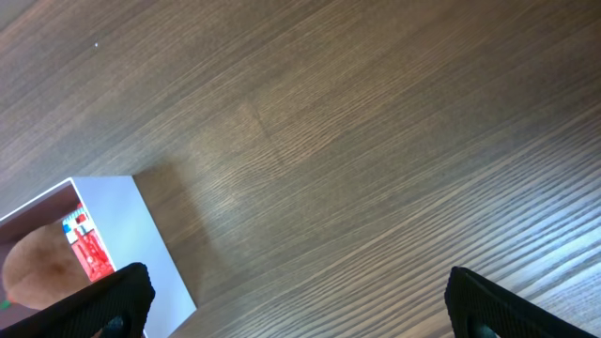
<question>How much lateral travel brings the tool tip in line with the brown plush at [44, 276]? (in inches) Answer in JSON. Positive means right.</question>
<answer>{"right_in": -10.6}</answer>
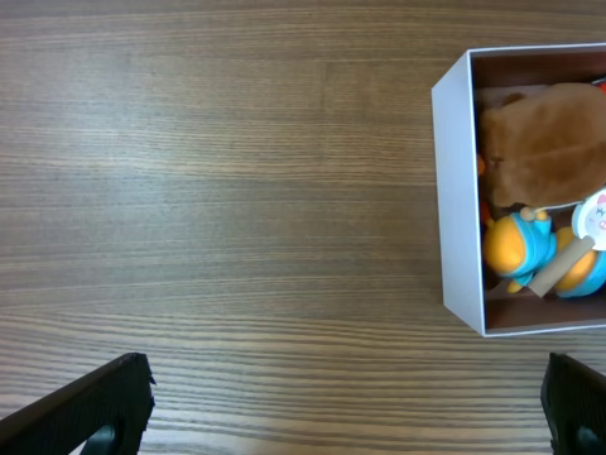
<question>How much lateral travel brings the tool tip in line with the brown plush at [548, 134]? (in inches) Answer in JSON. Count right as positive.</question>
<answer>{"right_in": 5.5}</answer>
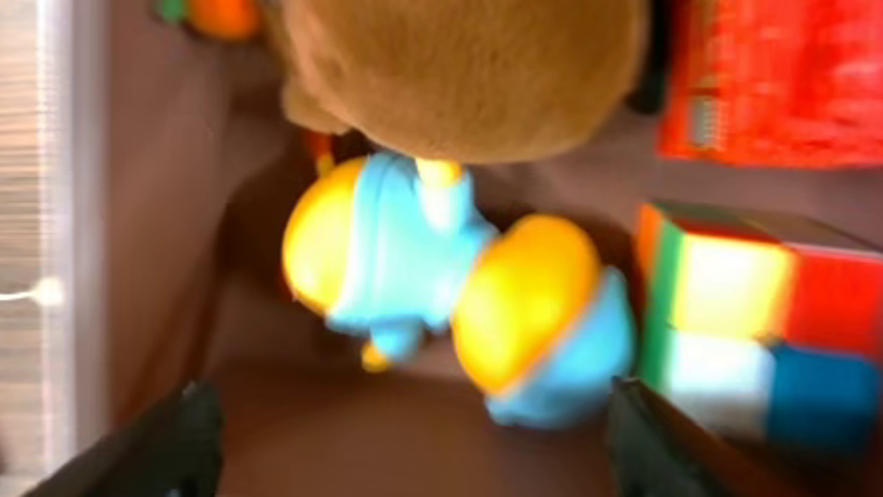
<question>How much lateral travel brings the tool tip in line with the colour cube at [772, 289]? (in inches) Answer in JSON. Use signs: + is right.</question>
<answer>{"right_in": 3.4}</answer>
